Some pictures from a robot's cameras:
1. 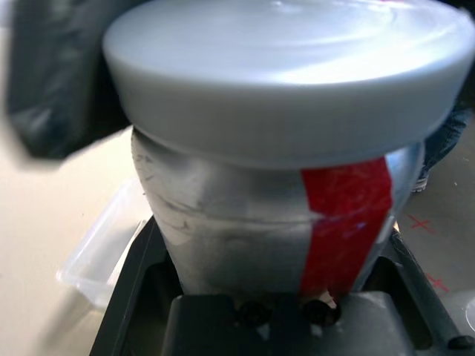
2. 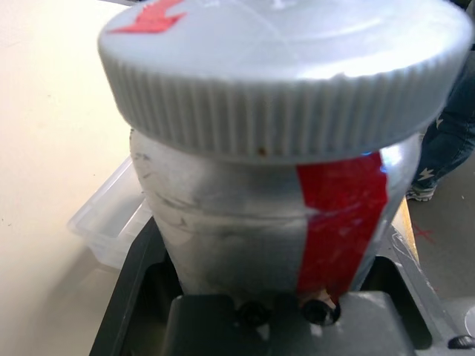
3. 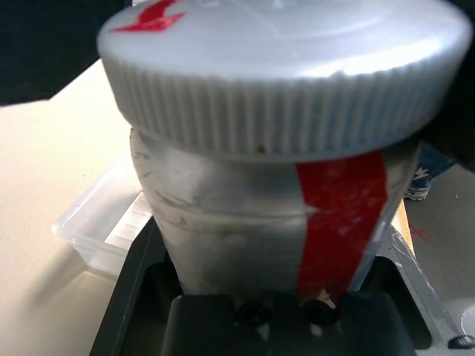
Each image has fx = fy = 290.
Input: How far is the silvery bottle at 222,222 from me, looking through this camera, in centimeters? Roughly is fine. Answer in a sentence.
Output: The camera is separated from the silvery bottle at 222,222 by 6 cm.
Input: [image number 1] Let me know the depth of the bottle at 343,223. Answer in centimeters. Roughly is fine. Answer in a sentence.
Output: The bottle at 343,223 has a depth from the camera of 6 cm.
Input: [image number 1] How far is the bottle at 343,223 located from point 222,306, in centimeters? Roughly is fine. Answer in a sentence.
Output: In the real scene, the bottle at 343,223 and point 222,306 are separated by 3 cm, point to point.
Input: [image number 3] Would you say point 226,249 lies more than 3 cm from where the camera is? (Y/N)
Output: Y
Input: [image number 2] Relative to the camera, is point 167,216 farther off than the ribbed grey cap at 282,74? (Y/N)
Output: Y
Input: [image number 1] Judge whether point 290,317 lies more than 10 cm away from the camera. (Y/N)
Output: N
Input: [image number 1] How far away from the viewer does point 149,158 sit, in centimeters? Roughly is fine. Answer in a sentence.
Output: Judging by eye, point 149,158 is 6 cm from the camera.
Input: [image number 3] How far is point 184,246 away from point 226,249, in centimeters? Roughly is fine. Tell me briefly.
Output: Straight-line distance, point 184,246 to point 226,249: 1 cm.
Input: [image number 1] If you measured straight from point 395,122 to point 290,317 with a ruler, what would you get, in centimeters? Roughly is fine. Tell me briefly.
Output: Point 395,122 and point 290,317 are 4 cm apart.
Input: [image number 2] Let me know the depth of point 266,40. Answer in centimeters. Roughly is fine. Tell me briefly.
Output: The camera depth at point 266,40 is 5 cm.
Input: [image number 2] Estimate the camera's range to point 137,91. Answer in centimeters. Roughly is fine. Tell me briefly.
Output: Point 137,91 is at a depth of 5 cm.
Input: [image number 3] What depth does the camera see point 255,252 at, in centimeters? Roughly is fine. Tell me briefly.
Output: From the lens, point 255,252 is about 6 cm away.
